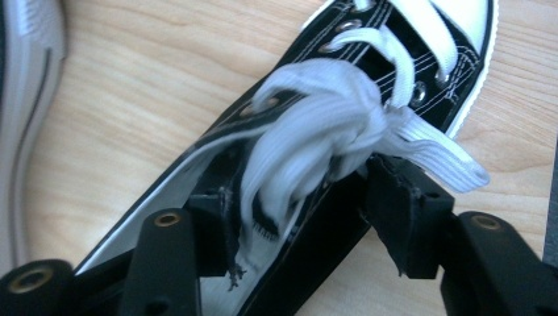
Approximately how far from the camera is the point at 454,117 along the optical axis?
0.130 meters

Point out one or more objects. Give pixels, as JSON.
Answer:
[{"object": "bunched flat white laces", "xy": [329, 124]}]

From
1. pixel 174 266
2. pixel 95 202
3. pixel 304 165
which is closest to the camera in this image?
pixel 174 266

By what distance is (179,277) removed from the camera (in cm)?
5.2

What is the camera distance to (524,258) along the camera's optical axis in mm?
57

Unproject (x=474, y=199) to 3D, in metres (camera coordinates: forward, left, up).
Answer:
(0.153, -0.106, -0.023)

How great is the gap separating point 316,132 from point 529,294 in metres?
0.053

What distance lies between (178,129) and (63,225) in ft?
0.241

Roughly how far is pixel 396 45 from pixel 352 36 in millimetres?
19

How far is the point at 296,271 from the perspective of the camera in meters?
0.118

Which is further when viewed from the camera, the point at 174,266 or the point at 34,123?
the point at 34,123

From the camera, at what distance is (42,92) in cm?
14.8

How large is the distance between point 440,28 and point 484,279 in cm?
10.7

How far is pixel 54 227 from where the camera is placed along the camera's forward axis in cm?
14.1

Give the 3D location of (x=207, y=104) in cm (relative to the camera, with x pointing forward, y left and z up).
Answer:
(16.0, 4.0, 3.0)

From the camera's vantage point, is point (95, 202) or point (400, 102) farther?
point (95, 202)

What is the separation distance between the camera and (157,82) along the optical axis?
0.163m

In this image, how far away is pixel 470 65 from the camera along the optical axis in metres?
0.125
